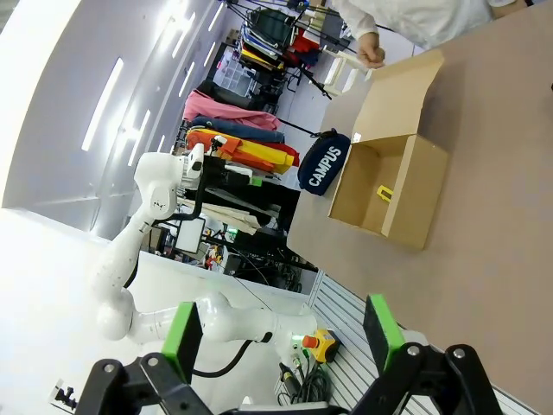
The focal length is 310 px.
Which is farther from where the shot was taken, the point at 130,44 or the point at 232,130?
the point at 130,44

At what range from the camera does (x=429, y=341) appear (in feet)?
1.382

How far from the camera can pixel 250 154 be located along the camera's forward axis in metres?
2.060

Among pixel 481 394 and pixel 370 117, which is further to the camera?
pixel 370 117

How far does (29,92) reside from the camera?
5.144 ft

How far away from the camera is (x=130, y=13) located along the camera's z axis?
259.4 centimetres

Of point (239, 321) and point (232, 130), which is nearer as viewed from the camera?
point (239, 321)

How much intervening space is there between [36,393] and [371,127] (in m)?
2.116

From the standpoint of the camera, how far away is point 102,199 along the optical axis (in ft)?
13.113

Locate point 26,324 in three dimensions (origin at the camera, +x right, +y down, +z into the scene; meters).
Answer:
(-1.486, 0.652, 1.353)

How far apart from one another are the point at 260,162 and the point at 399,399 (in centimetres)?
207.2

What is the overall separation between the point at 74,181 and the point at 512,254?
3.585m

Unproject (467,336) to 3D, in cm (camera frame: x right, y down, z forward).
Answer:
(26.6, 17.0, 35.8)

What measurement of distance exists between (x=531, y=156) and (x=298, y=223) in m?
0.838

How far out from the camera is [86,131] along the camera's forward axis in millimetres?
2792

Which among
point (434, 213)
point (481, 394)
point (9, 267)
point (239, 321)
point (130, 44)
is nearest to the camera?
point (481, 394)

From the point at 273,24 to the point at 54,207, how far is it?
2.856 meters

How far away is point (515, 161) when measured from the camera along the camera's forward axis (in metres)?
0.355

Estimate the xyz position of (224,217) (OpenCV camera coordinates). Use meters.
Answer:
(-0.352, 0.018, 2.089)

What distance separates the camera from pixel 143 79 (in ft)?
13.010

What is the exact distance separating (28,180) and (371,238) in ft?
8.192

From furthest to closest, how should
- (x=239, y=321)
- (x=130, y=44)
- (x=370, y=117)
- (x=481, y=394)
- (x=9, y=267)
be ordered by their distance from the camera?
(x=130, y=44) → (x=9, y=267) → (x=239, y=321) → (x=370, y=117) → (x=481, y=394)

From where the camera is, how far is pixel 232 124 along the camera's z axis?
2.030m
